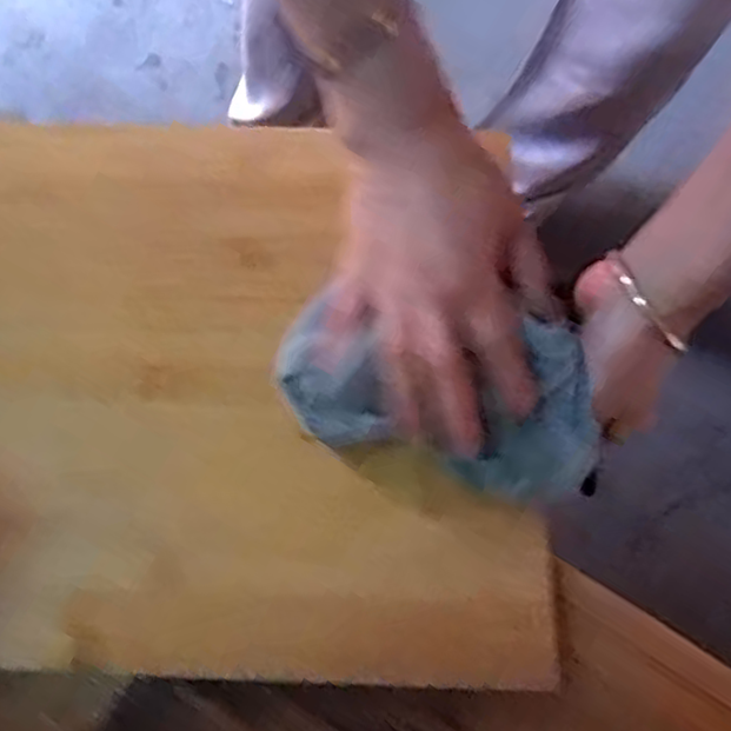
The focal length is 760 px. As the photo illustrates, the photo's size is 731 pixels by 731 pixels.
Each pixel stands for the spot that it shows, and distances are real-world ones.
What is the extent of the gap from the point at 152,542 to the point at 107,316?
135mm

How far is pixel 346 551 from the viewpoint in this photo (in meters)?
0.401

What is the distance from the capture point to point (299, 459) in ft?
1.342

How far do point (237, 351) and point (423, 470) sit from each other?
0.392 ft

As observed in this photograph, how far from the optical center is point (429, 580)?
40.2 cm

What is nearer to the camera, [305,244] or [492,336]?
[492,336]

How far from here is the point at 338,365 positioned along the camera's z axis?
38.7 centimetres

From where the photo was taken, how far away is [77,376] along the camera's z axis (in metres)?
0.415

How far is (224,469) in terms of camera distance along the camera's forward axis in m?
0.404

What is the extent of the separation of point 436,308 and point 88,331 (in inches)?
7.84

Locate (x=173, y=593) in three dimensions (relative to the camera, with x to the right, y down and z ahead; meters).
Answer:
(-0.099, 0.117, 0.383)

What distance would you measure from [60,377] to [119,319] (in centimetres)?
4.8

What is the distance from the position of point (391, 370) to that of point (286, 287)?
89 millimetres

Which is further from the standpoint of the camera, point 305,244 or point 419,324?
point 305,244

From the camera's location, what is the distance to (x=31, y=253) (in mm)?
442

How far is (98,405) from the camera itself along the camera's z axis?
0.410 m

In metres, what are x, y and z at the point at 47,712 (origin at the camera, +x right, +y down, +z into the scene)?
(-0.166, 0.181, 0.381)

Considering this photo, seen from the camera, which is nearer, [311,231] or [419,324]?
[419,324]

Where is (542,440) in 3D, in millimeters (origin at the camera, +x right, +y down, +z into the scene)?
(87, 38, 411)

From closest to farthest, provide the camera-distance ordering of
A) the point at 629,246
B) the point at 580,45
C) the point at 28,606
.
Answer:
the point at 28,606 → the point at 629,246 → the point at 580,45

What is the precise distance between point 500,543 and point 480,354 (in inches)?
3.88

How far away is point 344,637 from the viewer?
0.391m

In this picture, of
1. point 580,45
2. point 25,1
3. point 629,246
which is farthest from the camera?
point 25,1
